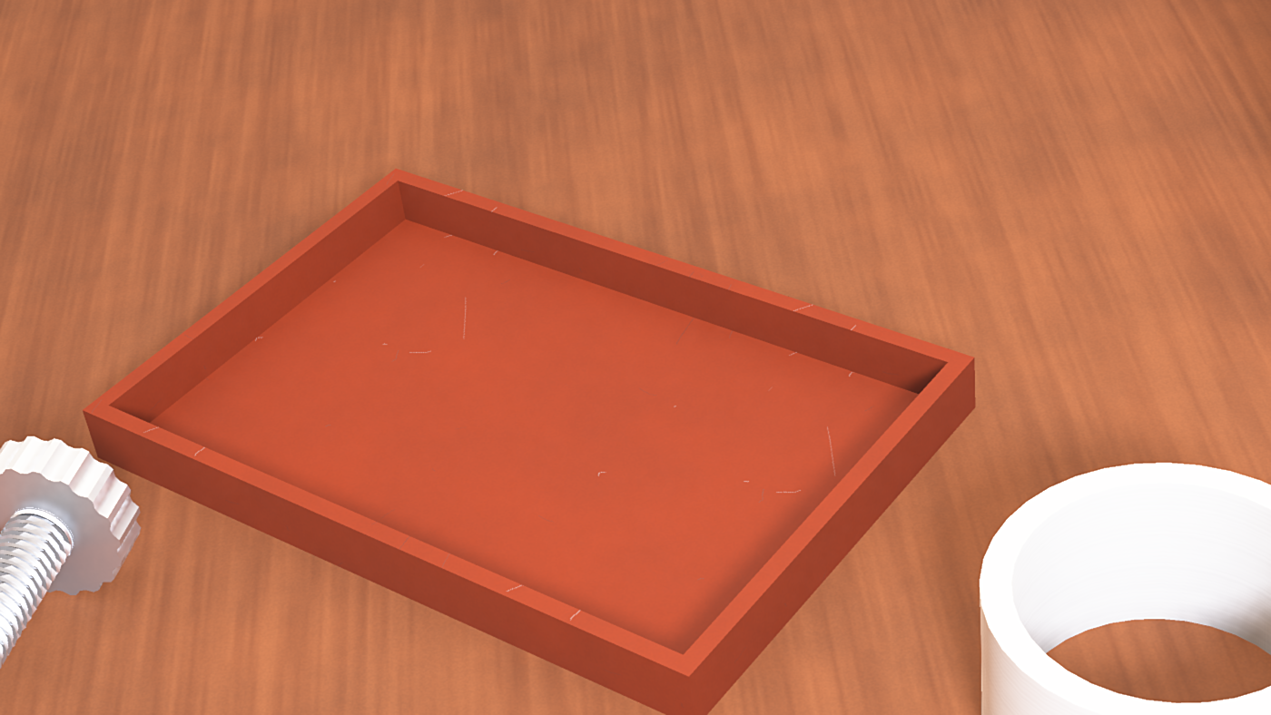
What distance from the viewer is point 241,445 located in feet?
2.29

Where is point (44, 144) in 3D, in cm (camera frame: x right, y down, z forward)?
(-22.3, -8.0, 86.0)

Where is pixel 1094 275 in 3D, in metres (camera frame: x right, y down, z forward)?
(0.146, -0.026, 0.727)

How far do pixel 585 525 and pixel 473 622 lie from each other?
0.05 m

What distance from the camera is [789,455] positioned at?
66.8cm

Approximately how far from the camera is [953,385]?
66.3 cm

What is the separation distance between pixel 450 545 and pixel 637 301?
0.12 metres

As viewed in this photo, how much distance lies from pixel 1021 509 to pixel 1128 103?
0.902 ft

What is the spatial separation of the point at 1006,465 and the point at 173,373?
0.26 meters

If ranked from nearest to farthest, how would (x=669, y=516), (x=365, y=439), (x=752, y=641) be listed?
(x=752, y=641) < (x=669, y=516) < (x=365, y=439)

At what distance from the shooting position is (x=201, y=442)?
0.70m

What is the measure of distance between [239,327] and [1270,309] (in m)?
0.33

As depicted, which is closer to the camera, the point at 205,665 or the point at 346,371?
the point at 205,665

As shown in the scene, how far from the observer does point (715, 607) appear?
62.1cm

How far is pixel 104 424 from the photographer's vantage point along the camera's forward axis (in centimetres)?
69.1

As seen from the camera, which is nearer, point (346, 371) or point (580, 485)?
point (580, 485)

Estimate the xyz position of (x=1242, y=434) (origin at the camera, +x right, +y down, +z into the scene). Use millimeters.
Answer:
(176, 22, 659)

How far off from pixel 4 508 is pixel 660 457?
0.19m

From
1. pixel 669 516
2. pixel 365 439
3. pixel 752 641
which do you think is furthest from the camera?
pixel 365 439

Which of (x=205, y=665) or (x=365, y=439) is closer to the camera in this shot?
(x=205, y=665)

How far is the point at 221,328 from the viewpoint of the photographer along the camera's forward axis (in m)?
0.73

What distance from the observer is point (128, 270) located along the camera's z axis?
786 mm

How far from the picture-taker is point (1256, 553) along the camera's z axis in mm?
576
